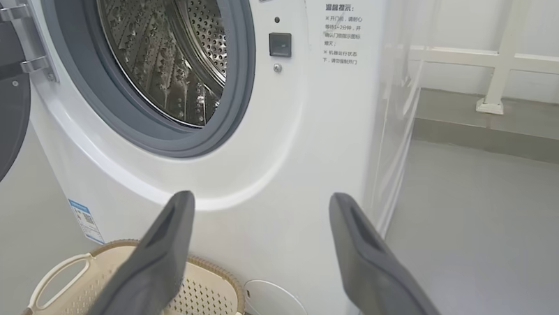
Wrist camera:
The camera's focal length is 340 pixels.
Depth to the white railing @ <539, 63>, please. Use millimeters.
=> Approx. 1011 millimeters
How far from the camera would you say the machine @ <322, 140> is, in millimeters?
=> Approx. 337 millimeters
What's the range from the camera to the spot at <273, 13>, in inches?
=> Approx. 12.6 inches
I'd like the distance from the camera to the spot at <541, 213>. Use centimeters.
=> Approx. 80.8 centimeters
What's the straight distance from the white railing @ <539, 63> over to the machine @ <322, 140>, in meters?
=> Approx. 0.990 meters
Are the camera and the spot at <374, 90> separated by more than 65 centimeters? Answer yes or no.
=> No
